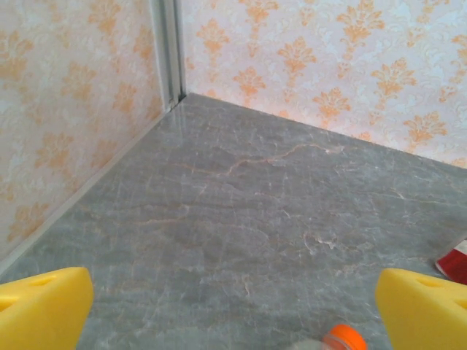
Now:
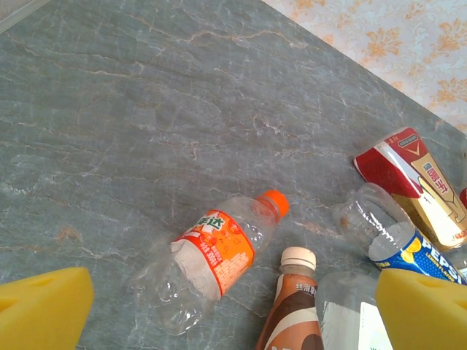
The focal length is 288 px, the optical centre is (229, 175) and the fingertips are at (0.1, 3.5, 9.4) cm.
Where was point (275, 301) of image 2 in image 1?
out of view
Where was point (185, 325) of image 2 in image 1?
out of view
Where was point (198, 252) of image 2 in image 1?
out of view
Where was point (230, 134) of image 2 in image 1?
[281, 260]
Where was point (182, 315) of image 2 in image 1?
out of view
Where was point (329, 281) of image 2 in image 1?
out of view
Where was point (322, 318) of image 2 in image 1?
out of view
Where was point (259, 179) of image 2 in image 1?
[323, 309]
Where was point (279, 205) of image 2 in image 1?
[353, 344]
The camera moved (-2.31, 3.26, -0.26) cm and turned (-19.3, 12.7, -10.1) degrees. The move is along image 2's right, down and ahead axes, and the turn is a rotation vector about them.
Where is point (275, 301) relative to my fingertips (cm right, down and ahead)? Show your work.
Match in image 1: out of view, so can't triangulate
Depth: about 24.9 cm
Right of the camera = (x - centre x) * depth / focal length = (275 - 229) * 24.9 / 288 = 4.0 cm
Down from the camera = (y - centre y) * depth / focal length = (301 - 175) * 24.9 / 288 = 10.9 cm
Offset = (right, down, depth) - fingertips = (4.0, 10.9, 24.9) - (0.1, 3.5, 9.4) = (3.9, 7.4, 15.5) cm
Is that point where the fingertips would close? no
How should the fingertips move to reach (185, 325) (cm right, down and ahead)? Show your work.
Match in image 1: out of view, so can't triangulate
Depth: about 19.6 cm
Right of the camera = (x - centre x) * depth / focal length = (185 - 229) * 19.6 / 288 = -3.0 cm
Down from the camera = (y - centre y) * depth / focal length = (325 - 175) * 19.6 / 288 = 10.2 cm
Offset = (right, down, depth) - fingertips = (-3.0, 10.2, 19.6) - (0.1, 3.5, 9.4) = (-3.1, 6.7, 10.2) cm
Is that point where the fingertips would close? no
